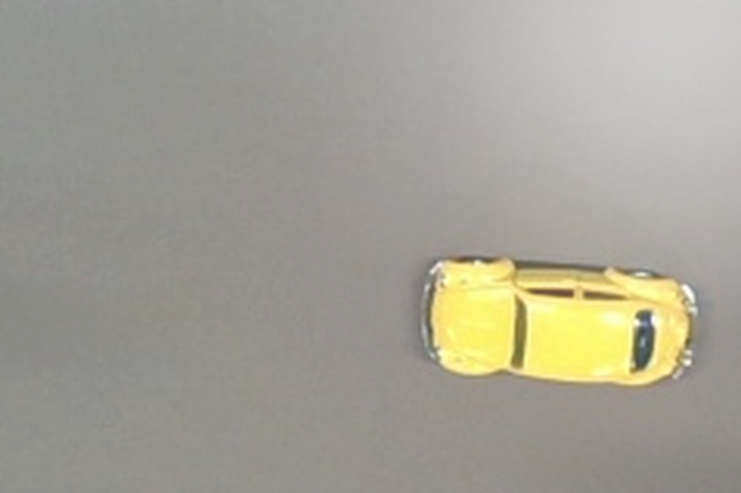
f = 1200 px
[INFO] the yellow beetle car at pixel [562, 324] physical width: 4.7 centimeters.
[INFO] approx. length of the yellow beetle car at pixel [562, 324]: 10.9 centimeters.
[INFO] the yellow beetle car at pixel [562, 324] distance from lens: 47.4 centimeters.
